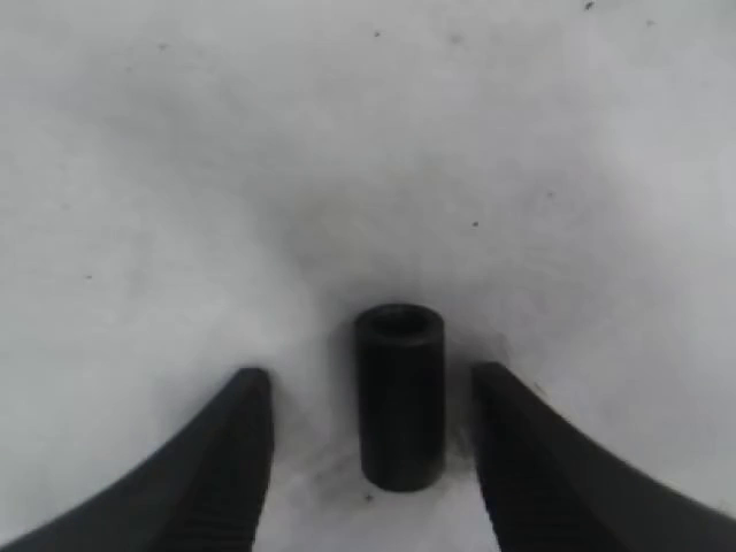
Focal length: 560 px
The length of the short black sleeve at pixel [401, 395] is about 0.04 meters.
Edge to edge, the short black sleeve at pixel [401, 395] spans 0.02 meters.
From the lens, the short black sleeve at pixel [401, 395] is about 0.11 meters away.
